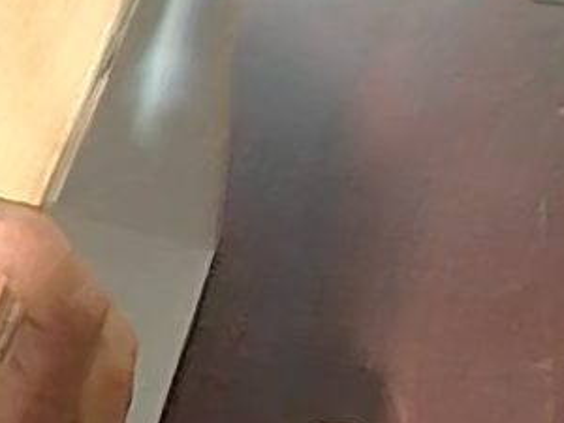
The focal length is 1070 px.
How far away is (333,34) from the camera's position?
951mm

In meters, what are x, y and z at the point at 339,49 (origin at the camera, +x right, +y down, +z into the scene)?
(0.049, -0.140, 0.945)

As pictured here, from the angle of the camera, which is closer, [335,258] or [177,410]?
[177,410]

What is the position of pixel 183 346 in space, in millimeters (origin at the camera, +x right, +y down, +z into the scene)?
(-73, 100, 795)

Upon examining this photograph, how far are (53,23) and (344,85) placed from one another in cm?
65.0

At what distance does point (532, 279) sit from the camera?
87.5 centimetres

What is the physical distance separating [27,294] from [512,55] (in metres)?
0.76

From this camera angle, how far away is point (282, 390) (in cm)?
80.0

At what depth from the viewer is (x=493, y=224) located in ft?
2.93

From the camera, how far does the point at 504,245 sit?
0.89m

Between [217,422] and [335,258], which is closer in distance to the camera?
[217,422]

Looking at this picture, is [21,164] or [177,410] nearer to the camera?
[21,164]

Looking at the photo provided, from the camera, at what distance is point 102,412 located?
0.31 metres

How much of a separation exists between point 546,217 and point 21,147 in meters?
0.68

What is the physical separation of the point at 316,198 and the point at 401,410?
18.7cm

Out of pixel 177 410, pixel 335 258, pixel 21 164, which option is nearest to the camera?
pixel 21 164

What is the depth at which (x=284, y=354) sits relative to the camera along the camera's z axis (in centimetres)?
81.6

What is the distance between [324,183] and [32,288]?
0.65 m

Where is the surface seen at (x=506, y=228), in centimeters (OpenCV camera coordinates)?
(17.7, 1.3, 89.1)

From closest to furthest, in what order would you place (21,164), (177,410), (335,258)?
(21,164) → (177,410) → (335,258)

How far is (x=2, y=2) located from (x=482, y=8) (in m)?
0.72

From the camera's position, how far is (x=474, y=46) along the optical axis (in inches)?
37.31

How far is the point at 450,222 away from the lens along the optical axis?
89.0 cm
